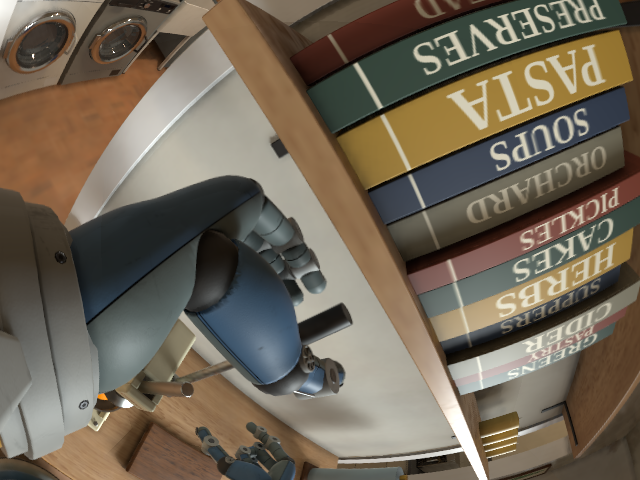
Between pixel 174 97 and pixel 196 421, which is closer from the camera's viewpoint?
pixel 174 97

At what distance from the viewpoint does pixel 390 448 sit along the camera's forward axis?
33.78 inches

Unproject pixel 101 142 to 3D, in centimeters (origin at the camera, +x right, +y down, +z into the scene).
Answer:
(-150.0, -66.9, 141.7)

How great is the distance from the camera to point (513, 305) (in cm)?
19.8

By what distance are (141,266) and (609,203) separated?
0.922ft

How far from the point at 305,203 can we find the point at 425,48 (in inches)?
11.62

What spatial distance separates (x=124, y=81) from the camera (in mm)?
1684

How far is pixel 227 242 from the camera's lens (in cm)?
11.9

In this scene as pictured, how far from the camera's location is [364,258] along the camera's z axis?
6.93 inches

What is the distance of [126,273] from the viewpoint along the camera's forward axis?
0.225 ft

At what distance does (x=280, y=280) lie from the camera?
13.5 centimetres

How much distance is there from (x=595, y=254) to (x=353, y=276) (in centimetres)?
34.8

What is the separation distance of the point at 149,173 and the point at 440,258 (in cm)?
47.2

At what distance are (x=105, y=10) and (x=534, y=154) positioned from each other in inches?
78.58

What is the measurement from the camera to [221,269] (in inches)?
4.27

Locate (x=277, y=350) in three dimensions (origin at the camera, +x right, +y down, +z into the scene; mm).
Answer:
(-21, 54, 128)

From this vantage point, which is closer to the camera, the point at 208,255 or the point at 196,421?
the point at 208,255

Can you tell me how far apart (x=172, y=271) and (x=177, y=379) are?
29.7 centimetres

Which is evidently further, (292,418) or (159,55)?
(159,55)

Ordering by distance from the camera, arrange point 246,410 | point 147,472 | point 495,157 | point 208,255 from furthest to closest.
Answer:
point 246,410
point 147,472
point 495,157
point 208,255

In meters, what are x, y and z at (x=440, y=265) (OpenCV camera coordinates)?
(0.085, 0.018, 0.184)

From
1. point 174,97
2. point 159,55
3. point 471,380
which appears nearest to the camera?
point 471,380

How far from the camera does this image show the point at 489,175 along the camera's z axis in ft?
0.50
